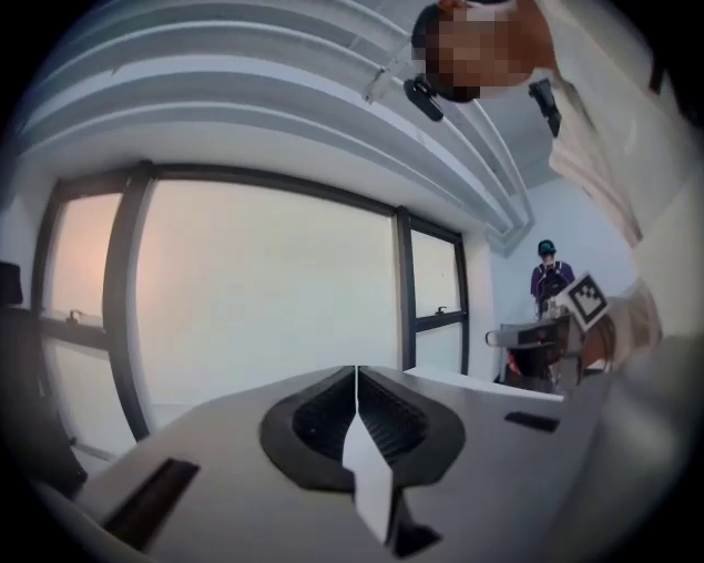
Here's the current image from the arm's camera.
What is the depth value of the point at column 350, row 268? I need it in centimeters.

110.2 centimeters

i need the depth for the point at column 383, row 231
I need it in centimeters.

127.9 centimeters

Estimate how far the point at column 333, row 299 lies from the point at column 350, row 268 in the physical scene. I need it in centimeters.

24.0 centimeters

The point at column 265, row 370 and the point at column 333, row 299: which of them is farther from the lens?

The point at column 333, row 299

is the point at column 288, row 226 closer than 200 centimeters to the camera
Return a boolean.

True

